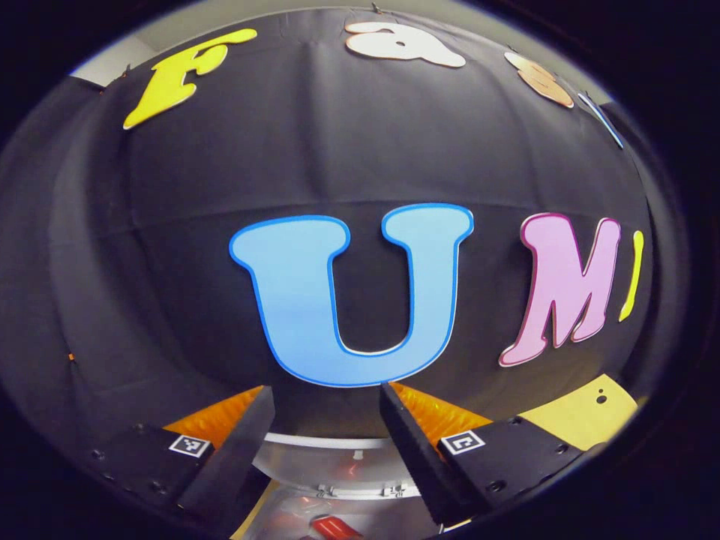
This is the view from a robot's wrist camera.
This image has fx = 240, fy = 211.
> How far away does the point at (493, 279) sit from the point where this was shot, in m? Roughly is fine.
around 0.34 m
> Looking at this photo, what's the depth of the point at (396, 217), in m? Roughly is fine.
around 0.31 m
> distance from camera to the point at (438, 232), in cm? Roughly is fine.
around 32 cm
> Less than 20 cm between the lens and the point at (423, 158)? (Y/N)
N
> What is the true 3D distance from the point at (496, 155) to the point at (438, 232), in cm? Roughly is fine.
around 19 cm
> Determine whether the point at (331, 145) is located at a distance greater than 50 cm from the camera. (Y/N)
N
